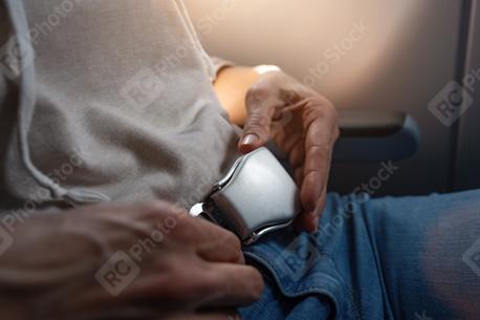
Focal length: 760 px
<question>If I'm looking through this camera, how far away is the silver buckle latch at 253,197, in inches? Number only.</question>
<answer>21.0</answer>
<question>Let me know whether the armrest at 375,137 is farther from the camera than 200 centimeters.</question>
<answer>nope</answer>
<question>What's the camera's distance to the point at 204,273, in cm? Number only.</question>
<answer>45.4</answer>
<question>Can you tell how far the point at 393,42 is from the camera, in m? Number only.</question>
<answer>0.757</answer>
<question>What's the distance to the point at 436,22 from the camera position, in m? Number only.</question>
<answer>0.744</answer>
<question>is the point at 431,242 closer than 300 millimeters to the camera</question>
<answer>nope</answer>
